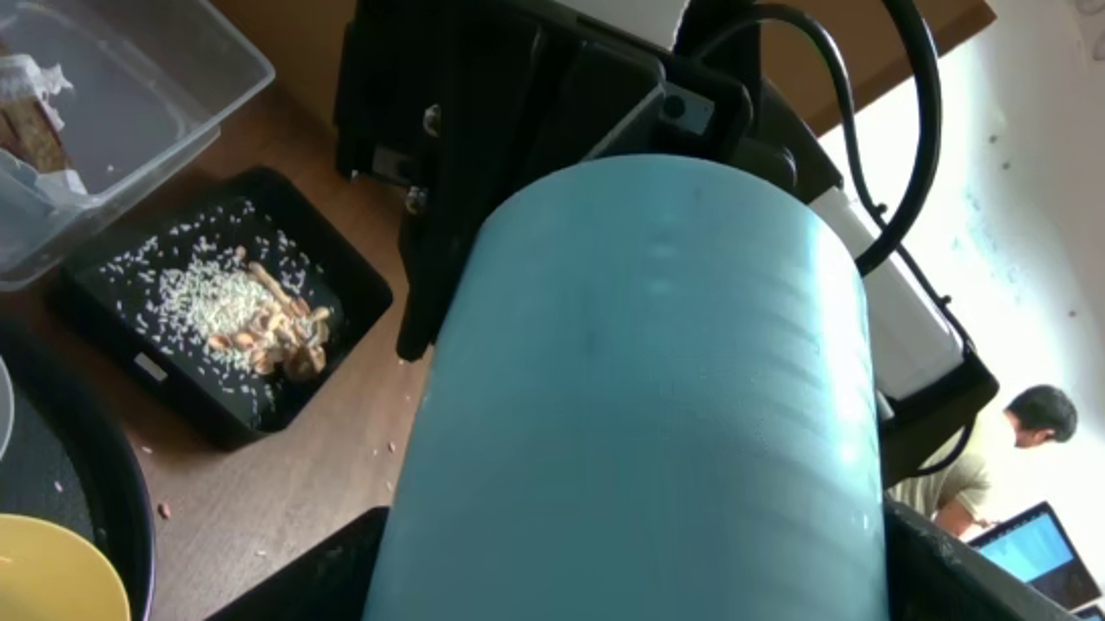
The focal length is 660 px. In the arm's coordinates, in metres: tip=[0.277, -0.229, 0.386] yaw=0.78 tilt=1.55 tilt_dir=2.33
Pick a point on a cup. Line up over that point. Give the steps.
Cup: pixel (642, 389)
Spot straight below the gripper: (637, 541)
Error right in the picture ≈ -0.023 m
Error up in the picture ≈ -0.004 m
Picture right, in the arm's axes = (cos(yaw), sin(yaw)) = (cos(0.78), sin(0.78)) = (0.711, 0.703)
Picture up, in the arm's axes = (-sin(yaw), cos(yaw)) = (-0.703, 0.711)
Move = error right × picture right + error up × picture up = -0.023 × (0.711, 0.703) + (-0.004) × (-0.703, 0.711) = (-0.014, -0.019) m
Target = tip + move = (0.277, -0.229) + (-0.014, -0.019) = (0.263, -0.248) m
Distance to move = √((-0.014)² + (-0.019)²) = 0.024 m
Lined up to begin with (within 0.02 m)? 0.024 ≥ 0.02, so no
